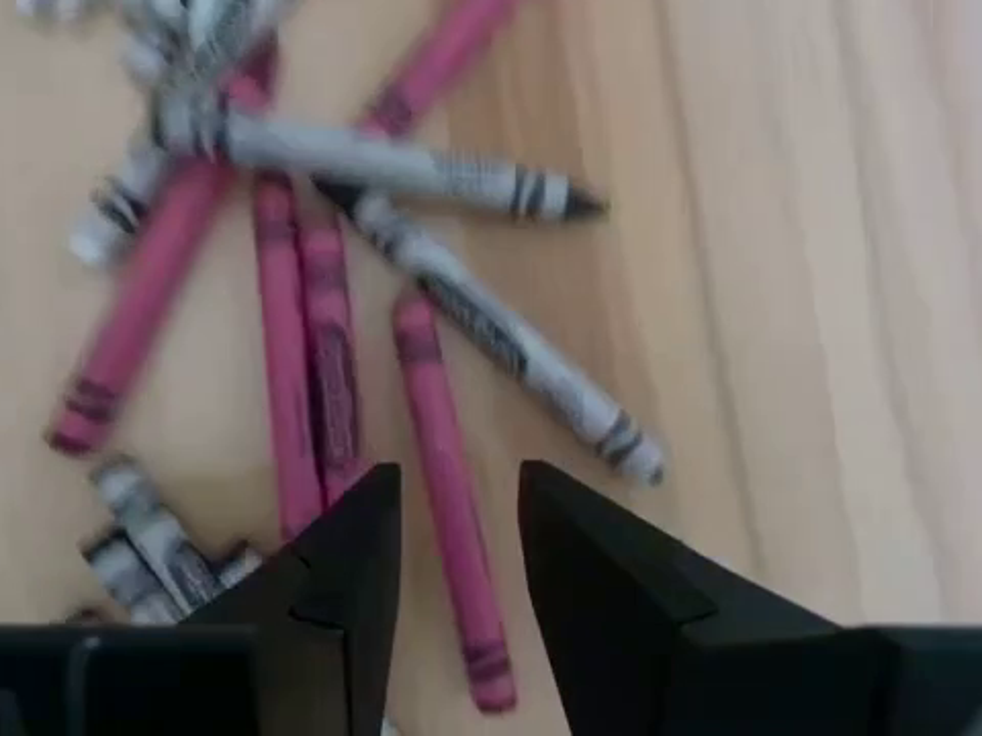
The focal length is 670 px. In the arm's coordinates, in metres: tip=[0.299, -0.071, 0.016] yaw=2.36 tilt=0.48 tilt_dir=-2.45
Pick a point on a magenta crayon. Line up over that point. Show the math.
Magenta crayon: pixel (461, 544)
Going straight down, the gripper lands at: (453, 479)
Gap right in the image ~ 0.001 m
Gap up in the image ~ -0.013 m
Image right, in the arm's axes = (cos(yaw), sin(yaw)) = (cos(2.36), sin(2.36)) = (-0.710, 0.704)
Image up, in the arm's axes = (-sin(yaw), cos(yaw)) = (-0.704, -0.710)
Move = gap right * image right + gap up * image up = 0.001 * (-0.710, 0.704) + (-0.013) * (-0.704, -0.710) = (0.008, 0.010) m
Target = tip + move = (0.299, -0.071) + (0.008, 0.010) = (0.307, -0.061) m
Length of the move = sqrt(0.008**2 + 0.010**2) = 0.013 m
Already lined up (within 0.02 m)? 0.013 < 0.02, so yes
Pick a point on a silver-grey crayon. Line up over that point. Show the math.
Silver-grey crayon: pixel (494, 326)
Going straight down, the gripper lands at: (453, 479)
Gap right in the image ~ 0.007 m
Gap up in the image ~ 0.030 m
Image right, in the arm's axes = (cos(yaw), sin(yaw)) = (cos(2.36), sin(2.36)) = (-0.710, 0.704)
Image up, in the arm's axes = (-sin(yaw), cos(yaw)) = (-0.704, -0.710)
Move = gap right * image right + gap up * image up = 0.007 * (-0.710, 0.704) + 0.030 * (-0.704, -0.710) = (-0.026, -0.016) m
Target = tip + move = (0.299, -0.071) + (-0.026, -0.016) = (0.273, -0.087) m
Length of the move = sqrt((-0.026)**2 + (-0.016)**2) = 0.031 m
Already lined up (within 0.02 m)? 0.031 >= 0.02, so no
